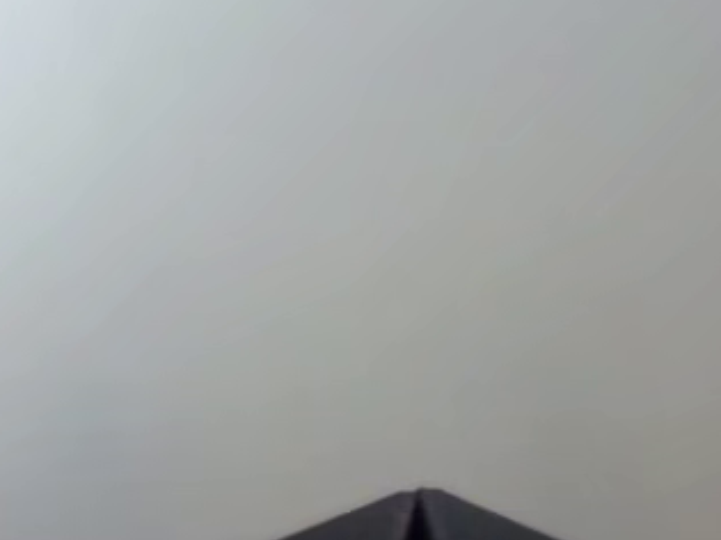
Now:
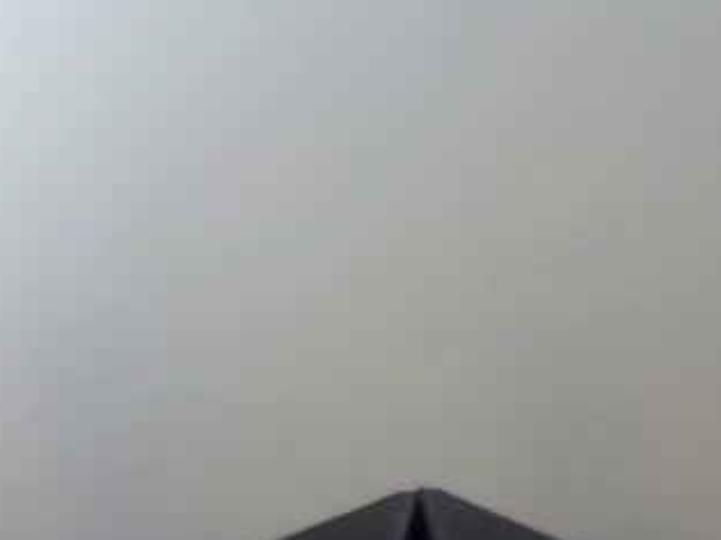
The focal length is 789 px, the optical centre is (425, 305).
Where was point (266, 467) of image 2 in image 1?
[270, 497]
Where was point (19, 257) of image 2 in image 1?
[11, 284]
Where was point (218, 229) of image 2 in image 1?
[215, 252]
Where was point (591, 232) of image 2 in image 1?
[602, 247]
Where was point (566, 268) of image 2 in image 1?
[577, 285]
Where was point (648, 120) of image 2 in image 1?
[659, 129]
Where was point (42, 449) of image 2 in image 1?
[39, 481]
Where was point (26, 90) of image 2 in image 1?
[15, 111]
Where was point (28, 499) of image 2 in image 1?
[27, 532]
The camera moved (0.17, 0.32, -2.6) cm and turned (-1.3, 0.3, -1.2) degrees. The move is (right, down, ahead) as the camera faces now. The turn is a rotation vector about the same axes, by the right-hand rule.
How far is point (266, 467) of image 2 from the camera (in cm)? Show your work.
In image 1: (270, 497)
Lens distortion: too large to triangulate
Depth by eye ≈ 74.1 cm
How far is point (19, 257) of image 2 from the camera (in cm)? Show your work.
In image 1: (11, 284)
Lens distortion: too large to triangulate
Depth by eye ≈ 72.8 cm
